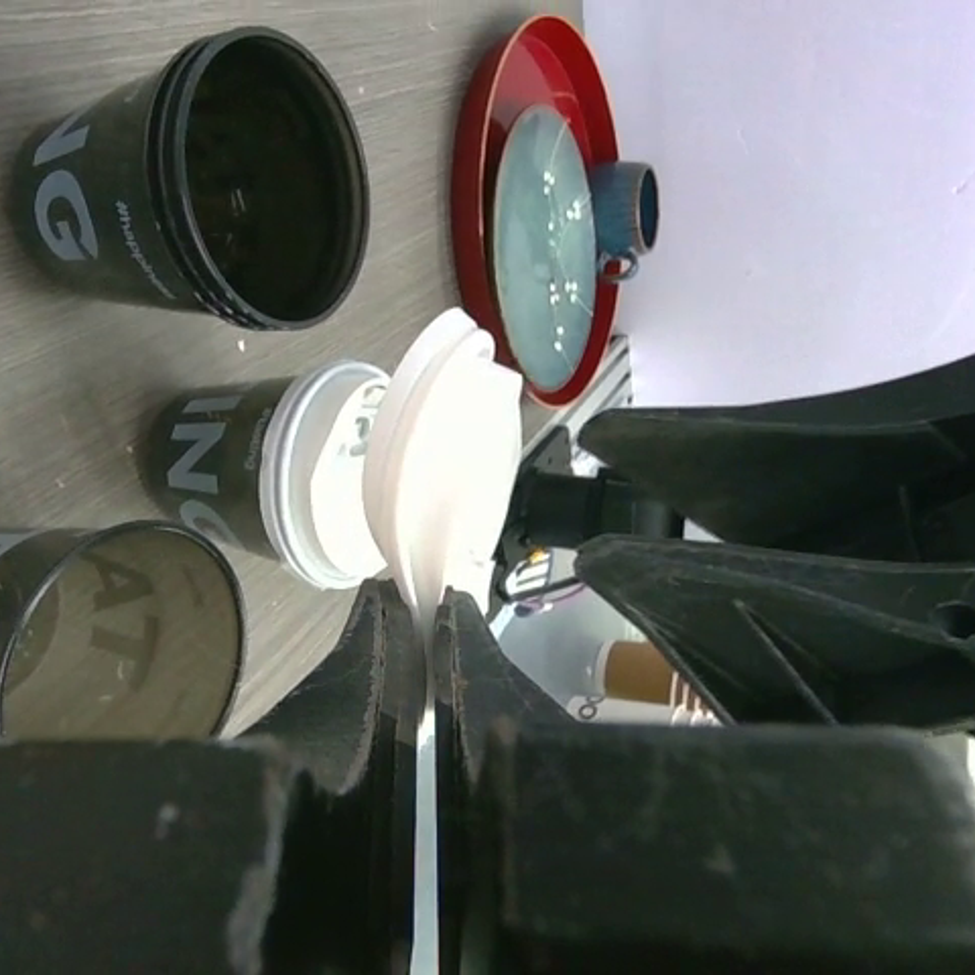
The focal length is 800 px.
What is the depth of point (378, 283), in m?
0.476
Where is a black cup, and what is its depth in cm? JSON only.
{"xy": [208, 187], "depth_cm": 30.4}
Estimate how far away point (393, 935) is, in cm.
7.2
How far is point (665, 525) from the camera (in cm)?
58.8
